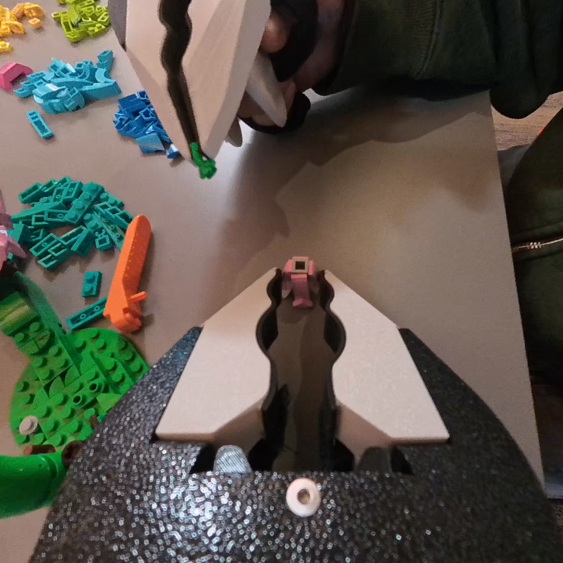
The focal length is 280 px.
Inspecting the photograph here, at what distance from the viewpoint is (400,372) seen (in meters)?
0.075

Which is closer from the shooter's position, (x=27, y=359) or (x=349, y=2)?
(x=27, y=359)

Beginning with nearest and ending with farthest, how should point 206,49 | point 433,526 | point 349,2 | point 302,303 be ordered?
1. point 433,526
2. point 206,49
3. point 302,303
4. point 349,2

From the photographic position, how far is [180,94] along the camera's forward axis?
106 mm

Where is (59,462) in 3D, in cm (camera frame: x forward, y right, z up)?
(9.3, -7.2, -6.0)

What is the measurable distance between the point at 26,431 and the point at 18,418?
14 millimetres

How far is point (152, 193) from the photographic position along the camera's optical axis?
20.8cm

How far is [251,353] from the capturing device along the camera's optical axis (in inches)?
3.32

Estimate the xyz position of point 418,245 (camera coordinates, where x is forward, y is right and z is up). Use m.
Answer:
(0.172, 0.087, 0.021)

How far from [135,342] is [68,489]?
11.2cm

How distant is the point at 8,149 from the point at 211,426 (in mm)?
289

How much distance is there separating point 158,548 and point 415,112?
282 mm

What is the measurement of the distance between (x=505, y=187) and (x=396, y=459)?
31.7 centimetres

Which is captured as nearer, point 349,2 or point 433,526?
point 433,526

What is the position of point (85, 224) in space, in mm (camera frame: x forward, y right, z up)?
(195, -124, 35)

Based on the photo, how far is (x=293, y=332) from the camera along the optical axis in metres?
0.154

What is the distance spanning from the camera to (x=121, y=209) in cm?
20.3

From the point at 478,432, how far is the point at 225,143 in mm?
232

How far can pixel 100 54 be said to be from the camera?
27.8cm

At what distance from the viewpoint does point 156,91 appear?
0.109 meters

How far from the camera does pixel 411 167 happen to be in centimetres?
20.1

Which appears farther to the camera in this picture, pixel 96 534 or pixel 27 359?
pixel 27 359

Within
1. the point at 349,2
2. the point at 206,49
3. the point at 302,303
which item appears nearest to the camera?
the point at 206,49
